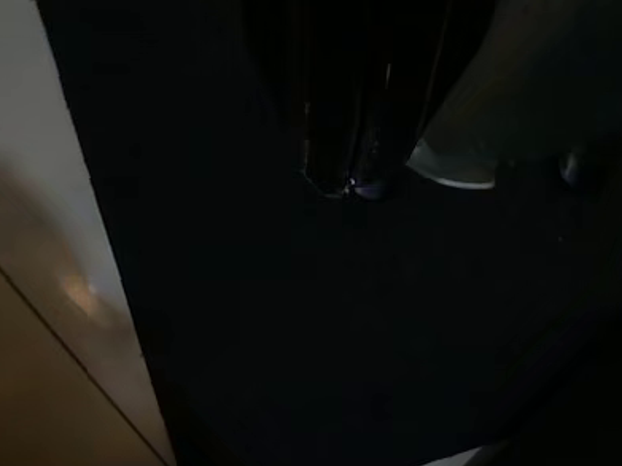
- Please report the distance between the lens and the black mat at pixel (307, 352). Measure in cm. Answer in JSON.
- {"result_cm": 63.0}
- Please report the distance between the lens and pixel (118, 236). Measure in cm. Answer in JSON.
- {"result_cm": 60.5}
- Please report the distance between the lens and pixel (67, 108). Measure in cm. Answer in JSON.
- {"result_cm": 59.2}
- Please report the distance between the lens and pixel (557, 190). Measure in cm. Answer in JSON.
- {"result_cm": 64.3}
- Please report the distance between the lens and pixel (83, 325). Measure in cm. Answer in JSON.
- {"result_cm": 60.7}
